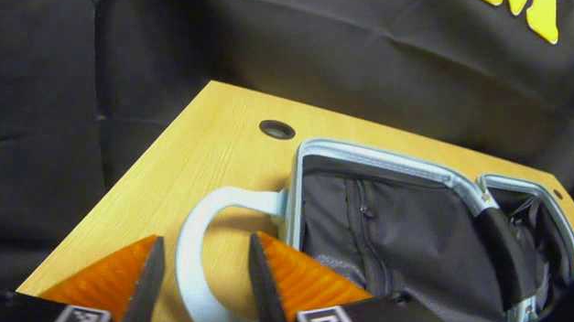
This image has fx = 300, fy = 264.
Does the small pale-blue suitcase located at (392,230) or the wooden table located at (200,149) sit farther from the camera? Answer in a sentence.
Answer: I think the wooden table.
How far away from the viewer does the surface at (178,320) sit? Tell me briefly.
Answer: About 14.8 cm from the camera.
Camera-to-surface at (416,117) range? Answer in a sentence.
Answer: Its depth is about 56.1 cm.
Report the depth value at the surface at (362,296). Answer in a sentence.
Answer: The surface at (362,296) sits about 9.6 cm away.
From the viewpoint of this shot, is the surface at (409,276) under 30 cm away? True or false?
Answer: true
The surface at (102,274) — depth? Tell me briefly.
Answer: About 9.3 cm.
